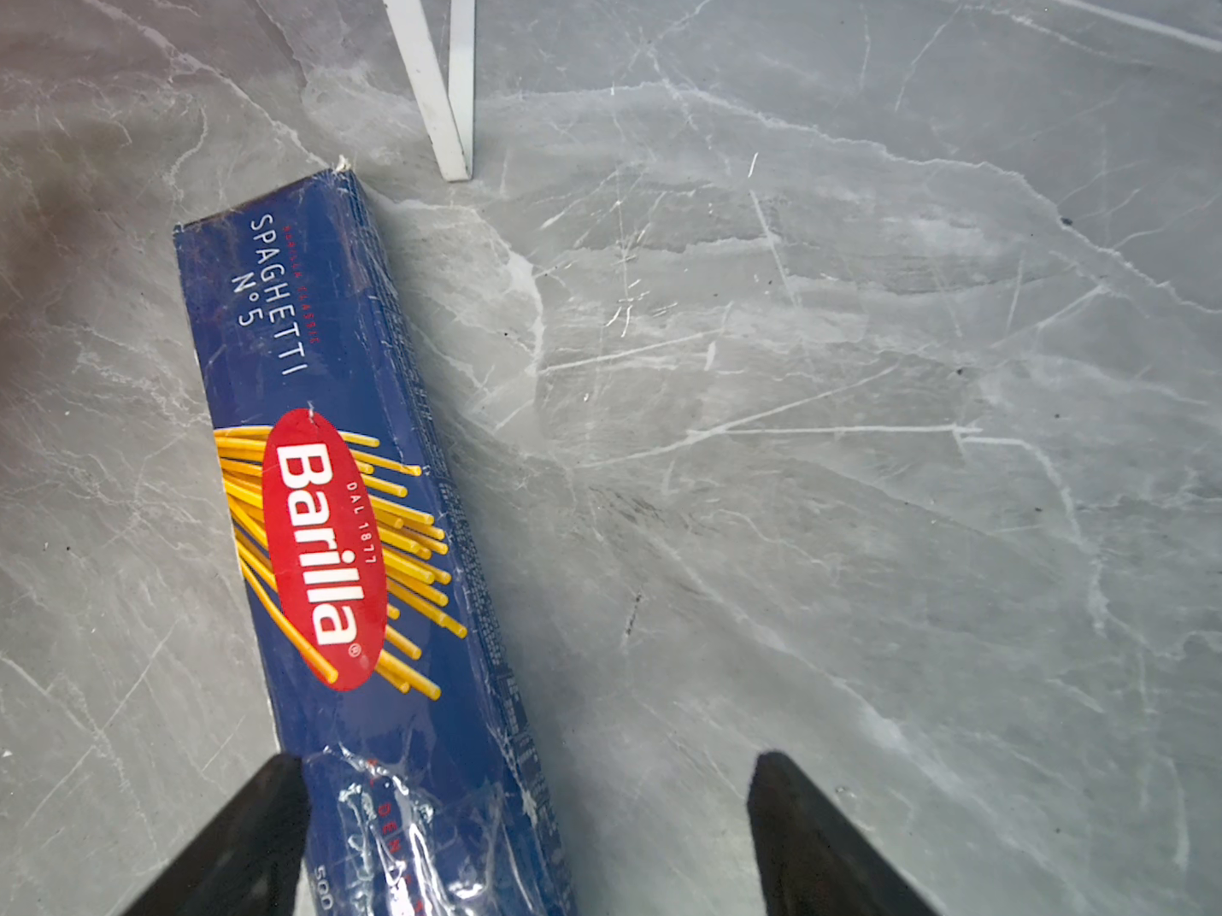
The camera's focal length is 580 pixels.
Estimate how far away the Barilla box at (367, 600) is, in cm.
16.9
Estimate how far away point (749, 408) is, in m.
0.211
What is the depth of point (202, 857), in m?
0.071
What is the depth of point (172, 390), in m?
0.240
